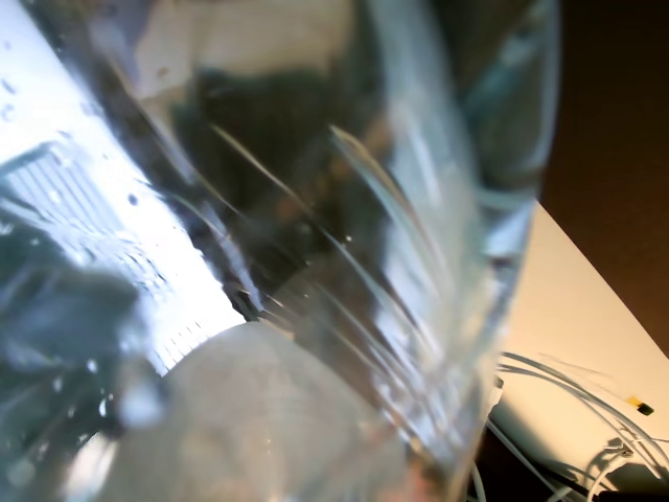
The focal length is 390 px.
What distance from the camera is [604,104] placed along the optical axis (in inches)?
6.00

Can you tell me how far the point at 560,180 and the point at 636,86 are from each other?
47 millimetres

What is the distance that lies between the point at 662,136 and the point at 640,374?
11.5cm

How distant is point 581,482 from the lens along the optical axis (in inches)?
10.98

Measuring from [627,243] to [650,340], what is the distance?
4.6cm

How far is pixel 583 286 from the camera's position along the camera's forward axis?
189 mm

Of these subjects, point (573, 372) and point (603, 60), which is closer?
point (603, 60)

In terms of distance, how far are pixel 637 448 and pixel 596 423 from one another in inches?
0.86

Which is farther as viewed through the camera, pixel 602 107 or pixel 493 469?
pixel 493 469

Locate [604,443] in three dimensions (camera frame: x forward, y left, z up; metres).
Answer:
(0.240, -0.171, -0.102)

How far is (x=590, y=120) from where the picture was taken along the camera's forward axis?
0.524 feet

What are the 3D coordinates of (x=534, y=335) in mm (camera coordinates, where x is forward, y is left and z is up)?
(230, -124, -35)

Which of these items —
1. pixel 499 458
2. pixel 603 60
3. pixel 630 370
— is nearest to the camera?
pixel 603 60

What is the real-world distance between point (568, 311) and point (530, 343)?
1.56 inches

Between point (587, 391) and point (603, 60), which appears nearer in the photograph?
point (603, 60)

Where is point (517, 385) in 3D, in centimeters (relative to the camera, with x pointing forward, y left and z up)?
(26.9, -13.3, -7.5)

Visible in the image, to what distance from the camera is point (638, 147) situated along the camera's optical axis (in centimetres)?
15.3

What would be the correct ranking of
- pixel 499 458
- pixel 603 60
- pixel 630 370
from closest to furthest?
1. pixel 603 60
2. pixel 630 370
3. pixel 499 458

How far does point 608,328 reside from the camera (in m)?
0.192

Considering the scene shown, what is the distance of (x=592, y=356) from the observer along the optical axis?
0.209 m

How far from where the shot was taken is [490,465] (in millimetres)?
319

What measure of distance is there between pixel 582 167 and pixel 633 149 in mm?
20

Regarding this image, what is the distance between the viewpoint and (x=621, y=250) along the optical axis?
179 mm
